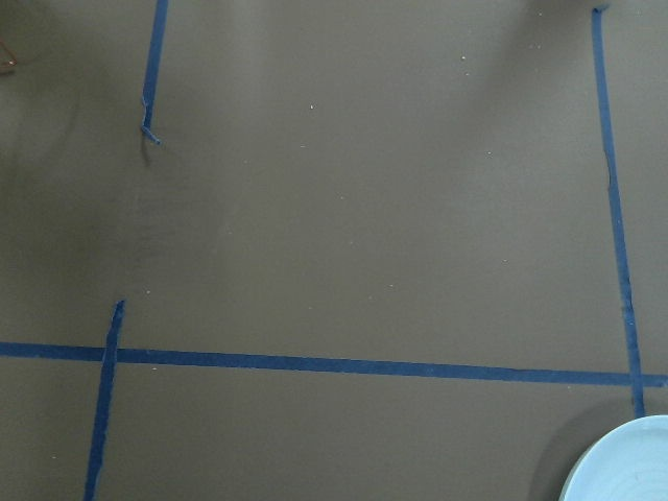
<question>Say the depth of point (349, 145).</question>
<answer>about 40.5 cm</answer>
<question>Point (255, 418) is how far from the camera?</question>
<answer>about 34.8 cm</answer>
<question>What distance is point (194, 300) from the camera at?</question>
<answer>about 36.4 cm</answer>
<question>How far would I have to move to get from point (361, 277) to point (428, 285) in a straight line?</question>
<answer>about 5.4 cm</answer>
